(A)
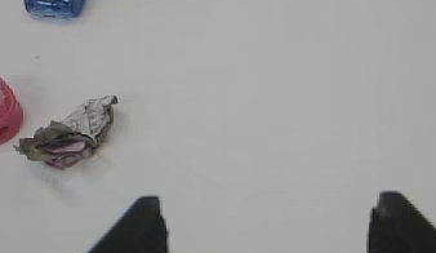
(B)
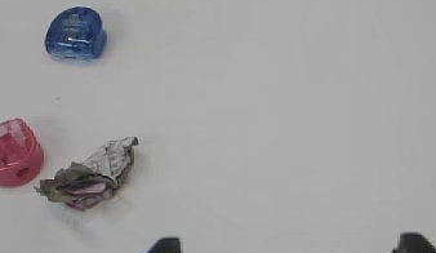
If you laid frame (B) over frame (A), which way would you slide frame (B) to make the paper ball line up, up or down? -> up
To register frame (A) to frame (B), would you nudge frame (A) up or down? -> down
